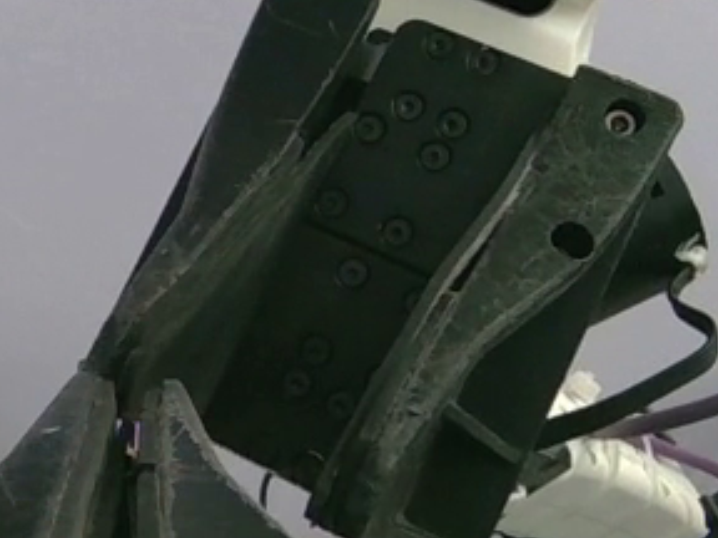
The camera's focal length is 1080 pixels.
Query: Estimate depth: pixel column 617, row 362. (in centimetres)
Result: 89.7 centimetres
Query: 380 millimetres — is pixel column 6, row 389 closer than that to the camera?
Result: nope
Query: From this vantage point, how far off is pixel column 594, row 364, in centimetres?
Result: 89.6 centimetres
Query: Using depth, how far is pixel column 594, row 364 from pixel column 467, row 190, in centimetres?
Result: 69.0 centimetres
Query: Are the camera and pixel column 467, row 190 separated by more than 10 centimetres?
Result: yep
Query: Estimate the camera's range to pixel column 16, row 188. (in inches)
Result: 30.0 inches
